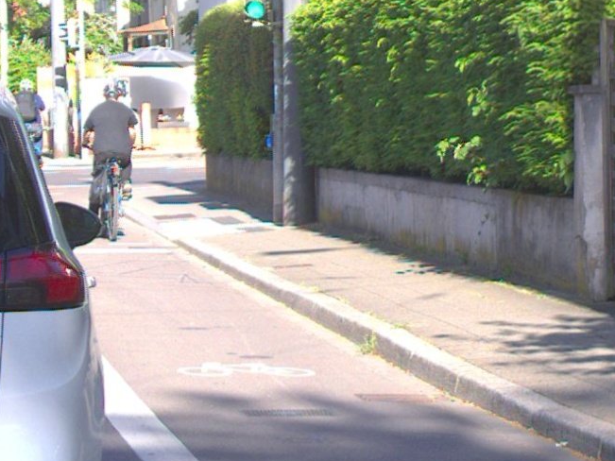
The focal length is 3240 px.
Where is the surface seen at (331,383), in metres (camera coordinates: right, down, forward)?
(0.13, 0.84, 18.03)

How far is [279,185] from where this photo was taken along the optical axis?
4139 centimetres

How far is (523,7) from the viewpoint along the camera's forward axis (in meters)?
23.6

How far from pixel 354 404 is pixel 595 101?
5.48 m

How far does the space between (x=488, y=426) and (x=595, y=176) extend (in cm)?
613

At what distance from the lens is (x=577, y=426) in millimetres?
15357

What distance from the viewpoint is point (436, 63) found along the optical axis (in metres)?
27.7

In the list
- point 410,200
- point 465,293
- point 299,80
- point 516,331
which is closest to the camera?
point 516,331

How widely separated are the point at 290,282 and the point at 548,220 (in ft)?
11.2

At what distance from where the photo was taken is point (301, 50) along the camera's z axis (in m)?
38.7

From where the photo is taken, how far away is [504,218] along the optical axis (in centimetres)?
2557

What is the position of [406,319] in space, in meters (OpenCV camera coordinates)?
(0.63, 0.56, 20.68)

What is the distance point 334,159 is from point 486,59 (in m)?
9.46

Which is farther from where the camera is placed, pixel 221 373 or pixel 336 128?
pixel 336 128

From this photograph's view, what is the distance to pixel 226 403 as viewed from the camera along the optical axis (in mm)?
16806

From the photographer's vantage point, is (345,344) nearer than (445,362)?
No

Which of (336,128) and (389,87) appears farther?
(336,128)

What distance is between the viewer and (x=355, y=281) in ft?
81.2

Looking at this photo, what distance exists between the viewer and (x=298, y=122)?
4015 cm

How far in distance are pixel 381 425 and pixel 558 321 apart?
4650mm

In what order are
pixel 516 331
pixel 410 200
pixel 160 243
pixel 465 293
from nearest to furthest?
1. pixel 516 331
2. pixel 465 293
3. pixel 410 200
4. pixel 160 243

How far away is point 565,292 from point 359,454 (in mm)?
8254

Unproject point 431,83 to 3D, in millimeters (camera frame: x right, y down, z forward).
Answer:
(1081, -1274, 28321)
